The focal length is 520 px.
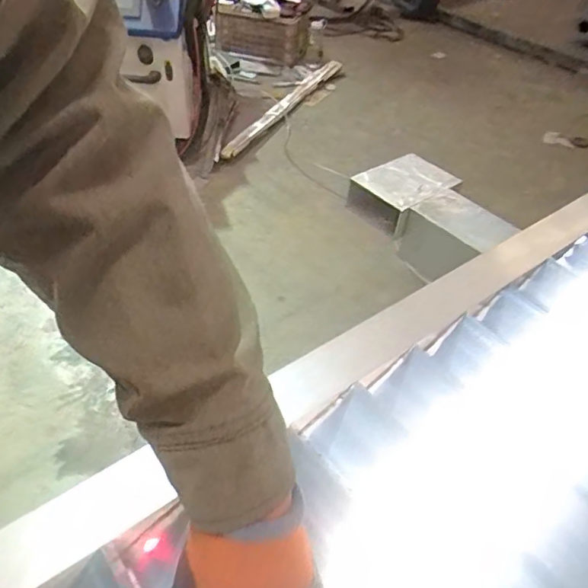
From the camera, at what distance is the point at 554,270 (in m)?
0.618

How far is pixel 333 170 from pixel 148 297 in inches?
78.62

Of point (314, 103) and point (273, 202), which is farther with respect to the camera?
point (314, 103)

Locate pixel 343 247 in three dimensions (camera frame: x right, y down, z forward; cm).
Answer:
(16.3, -15.6, 174.5)

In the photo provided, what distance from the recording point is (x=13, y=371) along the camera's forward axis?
143.7cm

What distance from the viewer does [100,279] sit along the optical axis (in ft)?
0.828

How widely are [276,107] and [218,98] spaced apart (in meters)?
0.267

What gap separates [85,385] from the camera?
1.431 m

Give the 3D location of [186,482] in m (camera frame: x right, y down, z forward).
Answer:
(-0.056, 0.098, 0.273)

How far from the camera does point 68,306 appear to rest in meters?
0.266

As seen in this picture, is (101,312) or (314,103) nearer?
(101,312)

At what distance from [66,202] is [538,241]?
0.562 metres

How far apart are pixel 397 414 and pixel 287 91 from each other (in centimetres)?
244.6

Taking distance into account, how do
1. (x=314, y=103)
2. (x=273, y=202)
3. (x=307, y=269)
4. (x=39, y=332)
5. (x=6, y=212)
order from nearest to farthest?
(x=6, y=212) → (x=39, y=332) → (x=307, y=269) → (x=273, y=202) → (x=314, y=103)

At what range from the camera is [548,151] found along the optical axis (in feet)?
7.737

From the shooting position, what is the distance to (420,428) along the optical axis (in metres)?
0.464

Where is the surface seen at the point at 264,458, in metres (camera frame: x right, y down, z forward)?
(-0.015, 0.086, 0.275)

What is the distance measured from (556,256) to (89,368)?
1.256 m

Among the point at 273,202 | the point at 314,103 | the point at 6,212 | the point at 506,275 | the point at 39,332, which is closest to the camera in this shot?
the point at 6,212

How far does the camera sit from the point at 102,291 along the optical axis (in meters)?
0.253

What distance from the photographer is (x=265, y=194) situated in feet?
6.915

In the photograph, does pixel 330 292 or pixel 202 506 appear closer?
pixel 202 506

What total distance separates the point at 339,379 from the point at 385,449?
0.233ft
